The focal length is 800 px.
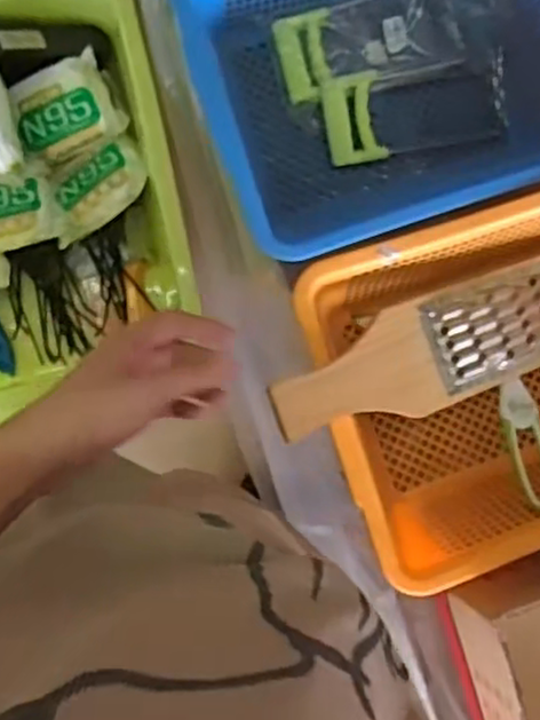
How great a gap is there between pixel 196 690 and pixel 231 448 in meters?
1.159

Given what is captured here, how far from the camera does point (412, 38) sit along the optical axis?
788 mm

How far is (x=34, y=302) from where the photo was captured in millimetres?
1146

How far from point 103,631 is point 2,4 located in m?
0.891

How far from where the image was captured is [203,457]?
1.476 metres

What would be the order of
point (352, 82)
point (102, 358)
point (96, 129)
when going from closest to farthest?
point (102, 358) → point (352, 82) → point (96, 129)

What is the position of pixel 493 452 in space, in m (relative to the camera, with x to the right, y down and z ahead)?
(0.223, 0.092, 0.800)

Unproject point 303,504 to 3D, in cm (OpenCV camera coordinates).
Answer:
(4.9, 20.9, 117.9)

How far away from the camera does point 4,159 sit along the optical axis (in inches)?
36.74

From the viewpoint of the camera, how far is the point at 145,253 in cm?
114.6

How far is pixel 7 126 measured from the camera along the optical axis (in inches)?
36.59

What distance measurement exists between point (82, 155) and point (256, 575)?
2.507 ft

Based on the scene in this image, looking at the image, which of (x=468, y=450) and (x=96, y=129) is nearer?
(x=468, y=450)

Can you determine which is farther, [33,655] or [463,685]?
[463,685]

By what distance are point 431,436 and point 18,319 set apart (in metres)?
0.637

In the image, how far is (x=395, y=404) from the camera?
0.674m

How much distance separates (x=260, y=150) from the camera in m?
0.790

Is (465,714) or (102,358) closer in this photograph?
(102,358)

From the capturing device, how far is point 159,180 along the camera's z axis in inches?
37.33

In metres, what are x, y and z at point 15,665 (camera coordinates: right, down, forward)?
(-0.094, 0.113, 0.304)

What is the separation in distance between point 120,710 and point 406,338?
1.454 ft

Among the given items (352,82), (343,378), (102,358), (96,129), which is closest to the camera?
(102,358)

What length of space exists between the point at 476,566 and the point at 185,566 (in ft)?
1.187
